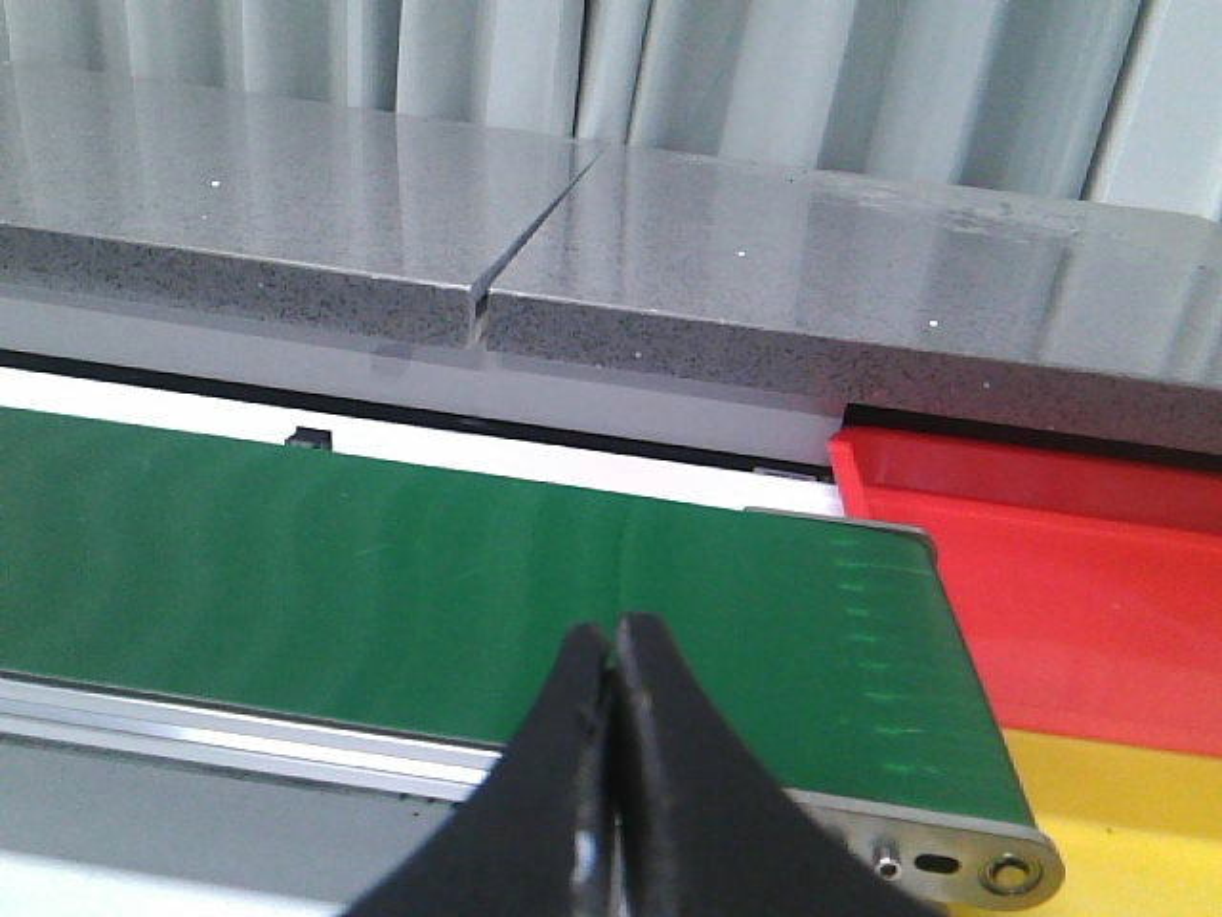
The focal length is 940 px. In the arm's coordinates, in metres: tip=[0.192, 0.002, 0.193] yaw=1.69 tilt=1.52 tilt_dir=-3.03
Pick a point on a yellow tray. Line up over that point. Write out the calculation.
Yellow tray: pixel (1131, 816)
Spot straight below the gripper: below the picture
Error right in the picture ≈ 0.203 m
Error up in the picture ≈ 0.168 m
Picture right, in the arm's axes = (cos(yaw), sin(yaw)) = (cos(1.69), sin(1.69)) = (-0.119, 0.993)
Picture up, in the arm's axes = (-sin(yaw), cos(yaw)) = (-0.993, -0.119)
Move = error right × picture right + error up × picture up = 0.203 × (-0.119, 0.993) + 0.168 × (-0.993, -0.119) = (-0.191, 0.182) m
New position = tip + move = (0.192, 0.002) + (-0.191, 0.182) = (0.001, 0.184) m
Length of the move = √((-0.191)² + 0.182²) = 0.264 m
Lined up already (within 0.02 m)? 0.264 ≥ 0.02, so no
